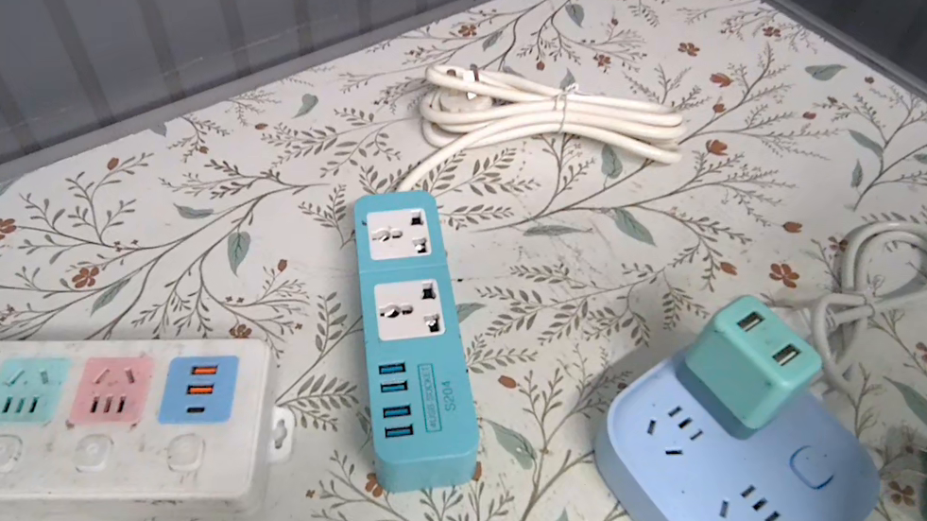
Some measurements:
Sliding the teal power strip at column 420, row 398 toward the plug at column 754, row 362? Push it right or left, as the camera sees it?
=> right
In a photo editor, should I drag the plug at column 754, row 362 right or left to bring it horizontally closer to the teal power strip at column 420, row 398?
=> left
